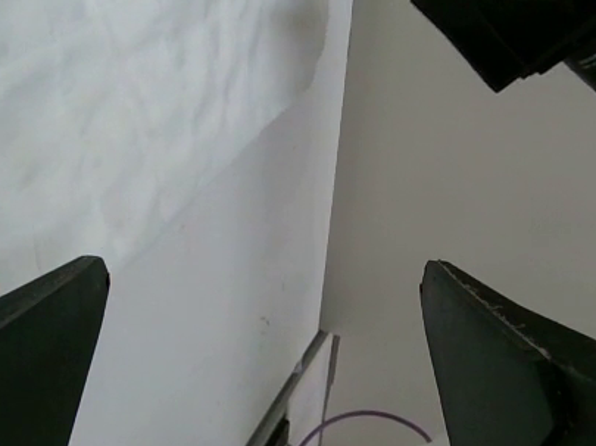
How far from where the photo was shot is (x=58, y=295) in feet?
0.39

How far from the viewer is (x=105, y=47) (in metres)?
0.27

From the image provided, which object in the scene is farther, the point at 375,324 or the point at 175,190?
the point at 375,324

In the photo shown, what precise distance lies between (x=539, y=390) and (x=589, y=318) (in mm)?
791

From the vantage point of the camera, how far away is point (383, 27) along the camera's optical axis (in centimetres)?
75.9

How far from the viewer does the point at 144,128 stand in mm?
317

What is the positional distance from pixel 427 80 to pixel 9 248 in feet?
2.07

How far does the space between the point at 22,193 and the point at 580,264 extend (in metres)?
0.72

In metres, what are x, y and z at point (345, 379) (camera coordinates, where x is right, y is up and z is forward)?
(0.076, -0.253, 0.949)

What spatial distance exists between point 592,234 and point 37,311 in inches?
30.24

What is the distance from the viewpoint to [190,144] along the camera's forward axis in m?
0.37

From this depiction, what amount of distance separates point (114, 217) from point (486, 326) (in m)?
0.24

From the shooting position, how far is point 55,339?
0.386 ft

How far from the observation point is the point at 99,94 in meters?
0.27

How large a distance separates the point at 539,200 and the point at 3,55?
692 millimetres

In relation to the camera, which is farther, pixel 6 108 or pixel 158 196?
pixel 158 196

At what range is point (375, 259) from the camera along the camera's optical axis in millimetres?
865

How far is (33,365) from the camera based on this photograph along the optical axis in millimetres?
108

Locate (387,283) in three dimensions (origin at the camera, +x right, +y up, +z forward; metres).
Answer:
(0.134, -0.090, 0.871)

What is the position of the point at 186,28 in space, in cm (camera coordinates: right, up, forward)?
(-6.6, 11.5, 33.7)

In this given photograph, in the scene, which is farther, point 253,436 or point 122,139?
point 253,436

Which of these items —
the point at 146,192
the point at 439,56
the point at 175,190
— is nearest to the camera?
the point at 146,192

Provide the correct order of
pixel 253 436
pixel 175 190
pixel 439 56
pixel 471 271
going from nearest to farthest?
pixel 175 190 → pixel 253 436 → pixel 439 56 → pixel 471 271
